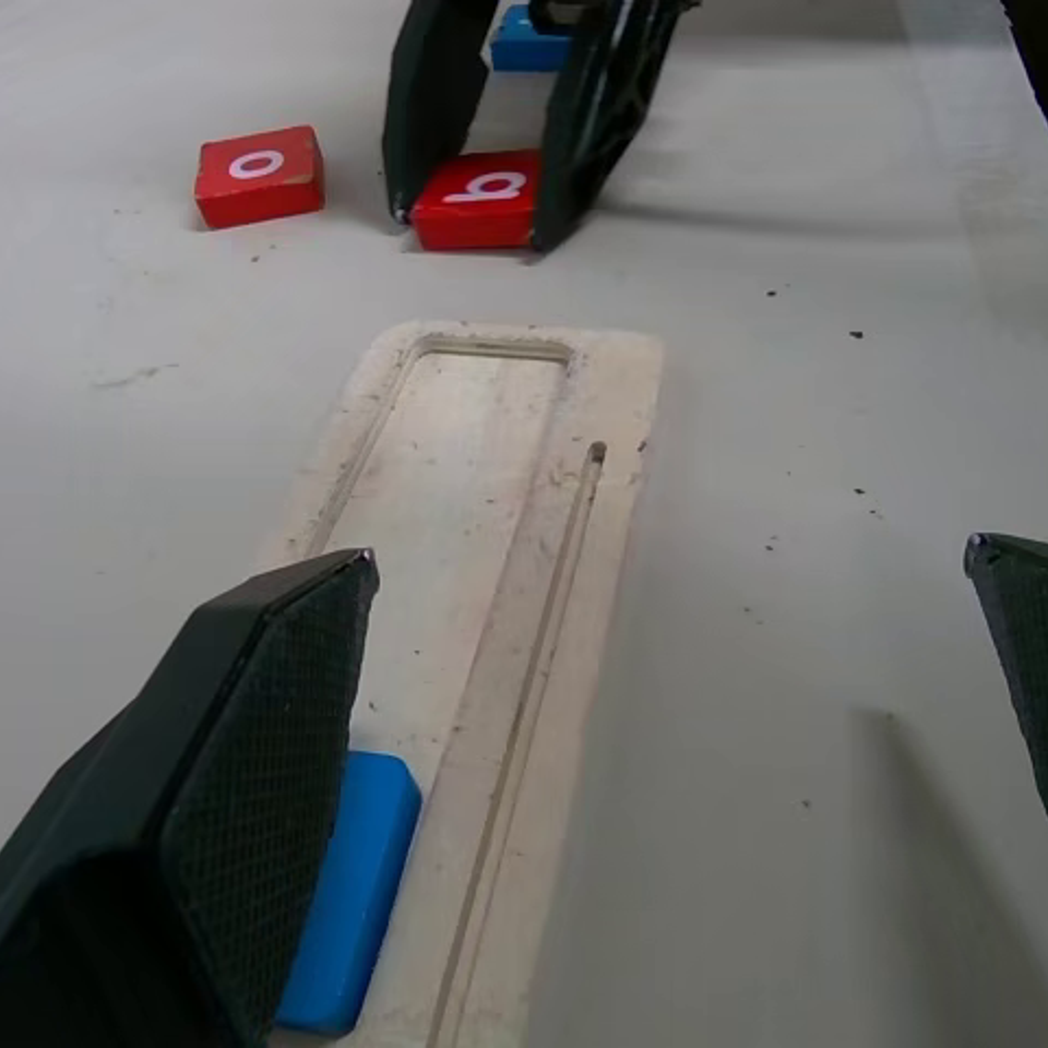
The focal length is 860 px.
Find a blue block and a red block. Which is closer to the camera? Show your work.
Blue block: pixel (363, 867), depth ≈ 9.8 cm
Red block: pixel (256, 175), depth ≈ 21.6 cm
Comparison: 9.8 < 21.6
Closer: blue block
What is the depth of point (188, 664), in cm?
7.0
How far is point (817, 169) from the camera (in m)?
0.21
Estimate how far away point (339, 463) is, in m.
0.15
